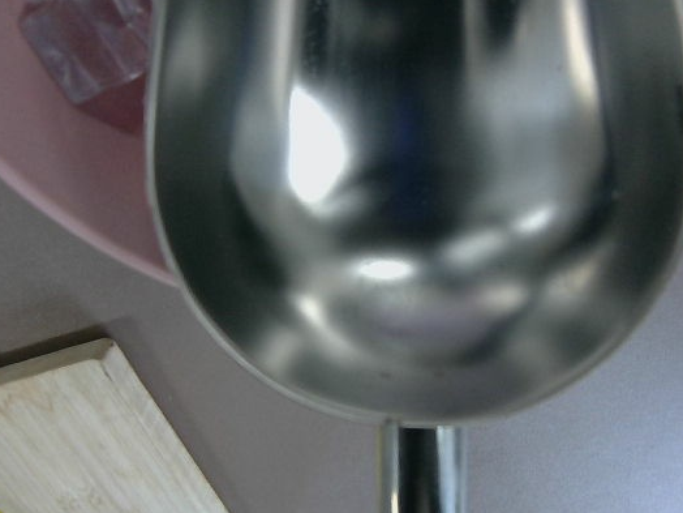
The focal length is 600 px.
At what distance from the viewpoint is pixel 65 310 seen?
257 mm

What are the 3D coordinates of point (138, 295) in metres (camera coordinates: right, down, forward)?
(-0.084, 0.016, 0.253)

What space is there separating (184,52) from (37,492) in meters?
0.252

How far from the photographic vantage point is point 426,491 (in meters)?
0.105

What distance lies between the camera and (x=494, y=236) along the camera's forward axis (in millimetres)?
118

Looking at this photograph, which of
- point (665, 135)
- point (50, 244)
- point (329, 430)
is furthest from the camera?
point (329, 430)

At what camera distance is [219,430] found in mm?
287

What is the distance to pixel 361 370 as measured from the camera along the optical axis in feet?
0.372

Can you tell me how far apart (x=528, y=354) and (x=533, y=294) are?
0.038 ft

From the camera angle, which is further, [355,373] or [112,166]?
[112,166]

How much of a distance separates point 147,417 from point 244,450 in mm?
51

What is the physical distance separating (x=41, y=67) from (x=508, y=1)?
0.362ft

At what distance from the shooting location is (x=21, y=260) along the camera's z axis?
9.70 inches

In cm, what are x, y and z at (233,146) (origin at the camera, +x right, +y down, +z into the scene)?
(-2.1, -2.2, 12.1)

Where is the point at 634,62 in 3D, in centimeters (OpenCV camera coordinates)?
(5.6, -3.7, 11.3)

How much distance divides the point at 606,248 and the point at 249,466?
9.20 inches

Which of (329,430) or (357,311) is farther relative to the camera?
(329,430)

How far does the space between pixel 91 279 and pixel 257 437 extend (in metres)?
0.106

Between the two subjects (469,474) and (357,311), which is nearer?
(357,311)

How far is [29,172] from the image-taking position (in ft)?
0.446

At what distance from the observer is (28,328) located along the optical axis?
10.31 inches

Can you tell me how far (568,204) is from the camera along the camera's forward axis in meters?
0.116

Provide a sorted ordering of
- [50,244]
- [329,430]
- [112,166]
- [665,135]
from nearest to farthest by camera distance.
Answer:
[665,135] < [112,166] < [50,244] < [329,430]
